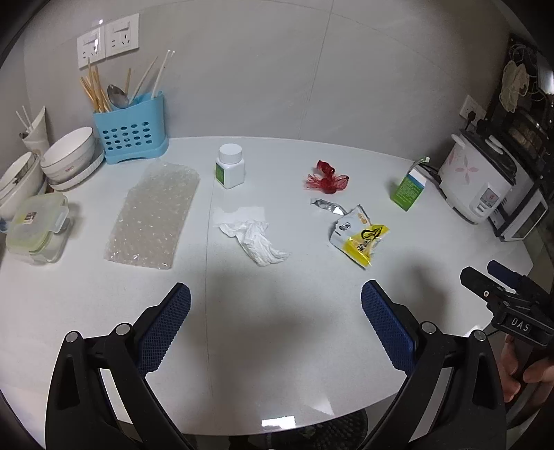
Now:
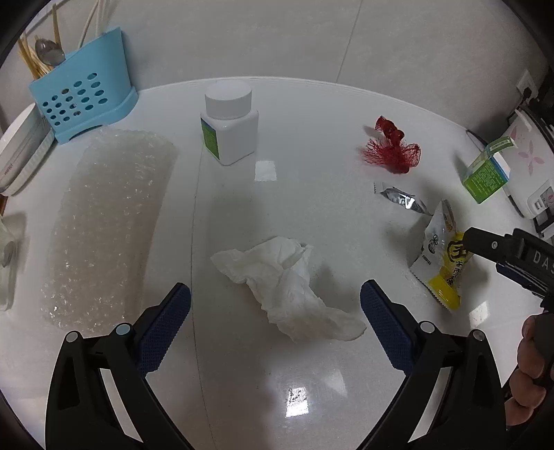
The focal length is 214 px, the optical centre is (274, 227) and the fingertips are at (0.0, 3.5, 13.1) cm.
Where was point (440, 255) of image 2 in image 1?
[351, 233]
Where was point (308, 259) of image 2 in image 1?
[265, 227]
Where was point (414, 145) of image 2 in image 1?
[345, 176]
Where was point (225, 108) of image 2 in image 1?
[228, 158]
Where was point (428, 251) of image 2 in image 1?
[339, 229]
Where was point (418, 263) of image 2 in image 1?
[333, 236]
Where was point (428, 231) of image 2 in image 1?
[341, 220]
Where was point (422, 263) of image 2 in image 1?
[336, 236]
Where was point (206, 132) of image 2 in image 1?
[217, 169]
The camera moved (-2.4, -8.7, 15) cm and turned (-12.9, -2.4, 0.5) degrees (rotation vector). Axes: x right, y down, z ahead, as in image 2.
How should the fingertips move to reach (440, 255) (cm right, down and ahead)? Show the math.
Match in image 1: (351, 233)
Lens distortion: too large to triangulate
Estimated depth ≈ 15.2 cm
Right of the camera ≈ 15.3 cm
Down from the camera ≈ 2.5 cm
Offset = (right, down, depth) - fingertips = (15.3, 2.5, 15.2) - (0.0, 3.5, 13.1) = (15.3, -1.0, 2.1) cm
Would closing now pinch that exact spot? no
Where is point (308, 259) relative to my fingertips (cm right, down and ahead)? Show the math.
Match in image 1: (265, 227)
Lens distortion: small
Corrected for the turn = (265, 227) rotated by (12.9, 2.4, -0.5) degrees = (274, 178)
Shift in y = 178 - 259 = -81 px
Pixels from centre = 178 - 227 = -49 px
Depth = (focal length · move down - pixels from centre · move ahead) / shift = (214 · (-8.7) - (-49) · 15) / (-81) = (-1861.8 - (-735)) / (-81) = -1126.8 / (-81) = 13.9 cm
Right of the camera = (x - centre x) · depth / focal length = (308 - 274) · 13.9 / 214 = 2.2 cm
Down from the camera = (y - centre y) · depth / focal length = (259 - 227) · 13.9 / 214 = 2.1 cm
Offset = (right, down, depth) - fingertips = (2.2, 2.1, 13.9) - (0.0, 3.5, 13.1) = (2.2, -1.4, 0.8) cm
Would closing now pinch that exact spot? maybe
